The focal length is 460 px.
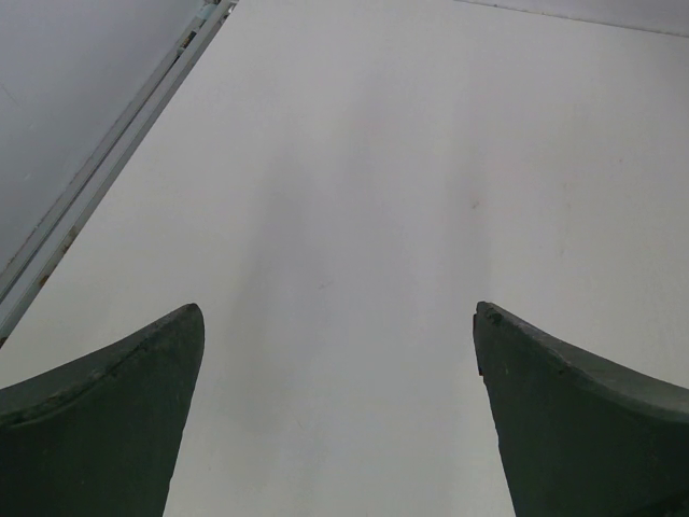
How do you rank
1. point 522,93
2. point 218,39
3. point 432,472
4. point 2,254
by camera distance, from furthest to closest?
point 218,39
point 522,93
point 2,254
point 432,472

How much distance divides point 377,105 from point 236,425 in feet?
0.88

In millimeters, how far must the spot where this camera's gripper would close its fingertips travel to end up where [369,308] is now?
132

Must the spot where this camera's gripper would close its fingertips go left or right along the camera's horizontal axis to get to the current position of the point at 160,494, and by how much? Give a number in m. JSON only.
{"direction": "left", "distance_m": 0.043}

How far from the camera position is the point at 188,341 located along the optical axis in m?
0.13

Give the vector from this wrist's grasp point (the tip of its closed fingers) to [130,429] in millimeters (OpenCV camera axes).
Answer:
(-42, 17, -54)

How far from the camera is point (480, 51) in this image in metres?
0.42

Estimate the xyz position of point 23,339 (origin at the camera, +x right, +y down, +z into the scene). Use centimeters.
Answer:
(-18.8, 4.8, 26.7)

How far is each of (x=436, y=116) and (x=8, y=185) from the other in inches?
12.39

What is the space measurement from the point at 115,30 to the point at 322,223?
0.800 ft

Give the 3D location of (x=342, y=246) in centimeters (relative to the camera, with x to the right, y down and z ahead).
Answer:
(-0.1, -0.8, 30.4)

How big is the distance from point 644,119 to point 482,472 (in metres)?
0.31

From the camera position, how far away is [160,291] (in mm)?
285

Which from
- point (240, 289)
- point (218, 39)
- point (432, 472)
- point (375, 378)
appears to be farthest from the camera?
point (218, 39)

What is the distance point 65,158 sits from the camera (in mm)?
349

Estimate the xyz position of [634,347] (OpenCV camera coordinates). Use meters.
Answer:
(0.166, 0.051, 0.263)

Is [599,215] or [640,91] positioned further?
[640,91]

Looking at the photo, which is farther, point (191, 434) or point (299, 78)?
point (299, 78)

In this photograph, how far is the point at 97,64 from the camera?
0.36 meters

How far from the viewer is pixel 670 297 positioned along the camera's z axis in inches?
11.06

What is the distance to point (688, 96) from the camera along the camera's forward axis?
15.20 inches

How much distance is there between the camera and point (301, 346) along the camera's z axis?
0.27 m

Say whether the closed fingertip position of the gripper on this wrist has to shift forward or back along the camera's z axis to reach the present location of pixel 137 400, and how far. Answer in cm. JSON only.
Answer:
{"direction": "back", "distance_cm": 5.2}

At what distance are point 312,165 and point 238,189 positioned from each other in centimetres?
5.7

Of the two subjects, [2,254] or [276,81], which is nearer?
[2,254]

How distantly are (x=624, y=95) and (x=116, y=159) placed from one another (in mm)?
418

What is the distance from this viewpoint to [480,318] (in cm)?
14.5
